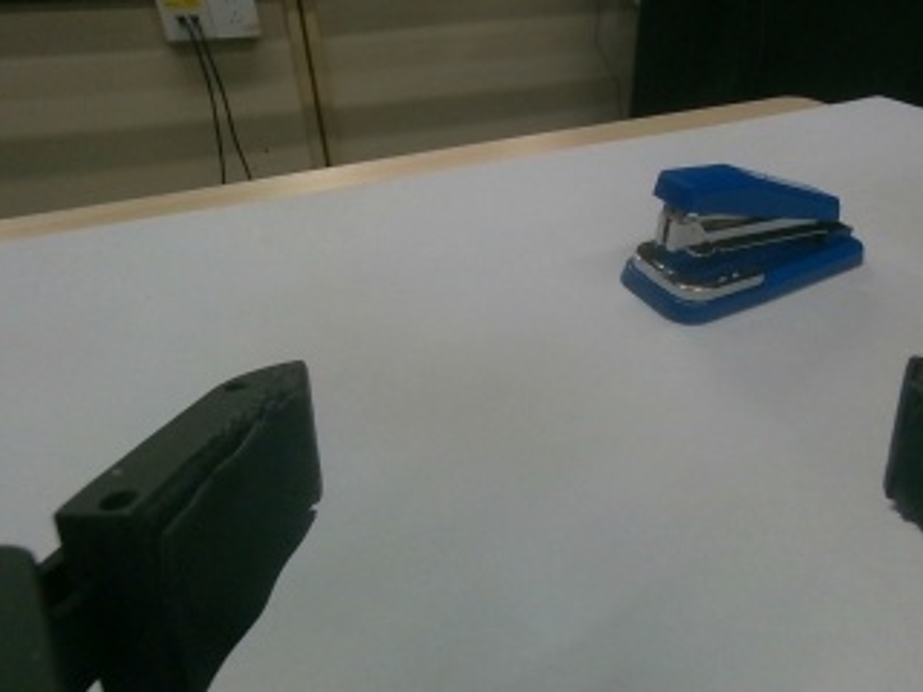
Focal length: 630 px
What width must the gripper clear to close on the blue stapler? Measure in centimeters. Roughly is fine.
7

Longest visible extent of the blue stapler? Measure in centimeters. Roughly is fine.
11

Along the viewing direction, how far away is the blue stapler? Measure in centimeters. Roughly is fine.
31

